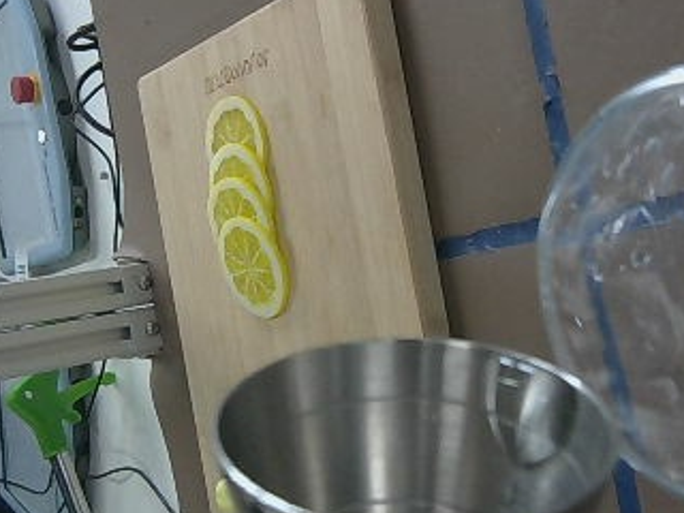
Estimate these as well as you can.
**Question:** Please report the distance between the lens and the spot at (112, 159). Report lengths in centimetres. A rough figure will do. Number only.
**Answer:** 96

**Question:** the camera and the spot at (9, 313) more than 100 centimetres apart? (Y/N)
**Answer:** N

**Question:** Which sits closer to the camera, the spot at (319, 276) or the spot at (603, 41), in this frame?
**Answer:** spot at (603, 41)

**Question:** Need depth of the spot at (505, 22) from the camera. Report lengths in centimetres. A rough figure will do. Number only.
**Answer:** 42

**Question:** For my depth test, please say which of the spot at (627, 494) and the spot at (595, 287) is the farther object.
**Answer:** spot at (627, 494)

